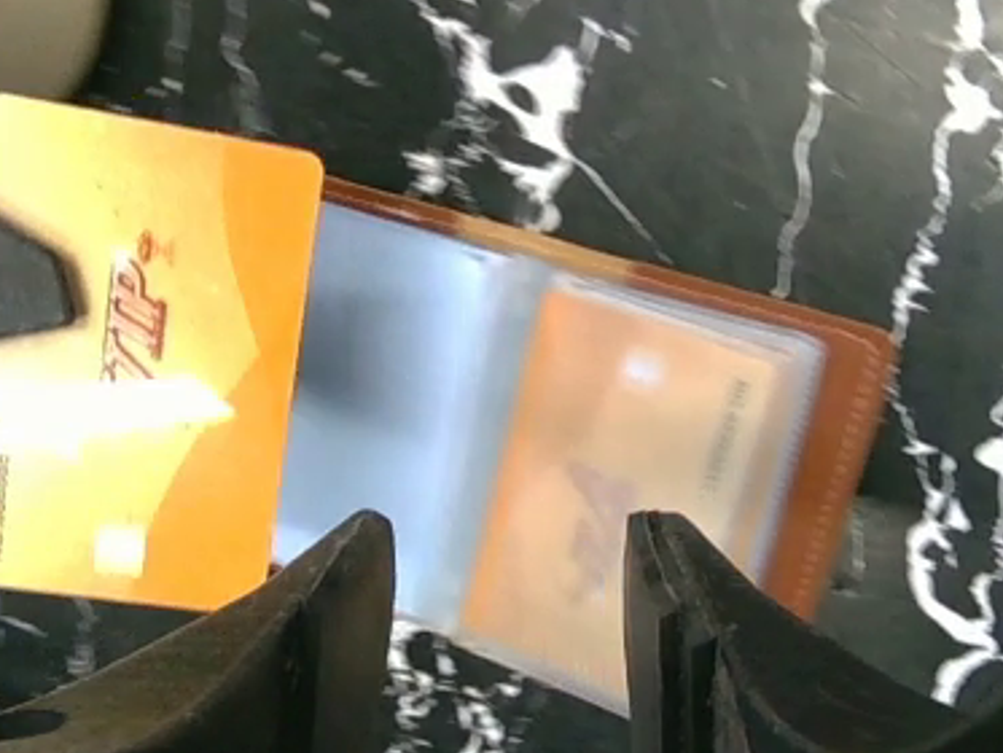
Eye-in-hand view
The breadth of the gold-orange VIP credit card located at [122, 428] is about 1.9 inches.
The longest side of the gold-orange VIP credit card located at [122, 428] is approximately 3.2 inches.
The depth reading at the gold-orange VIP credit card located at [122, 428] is 7.1 inches.
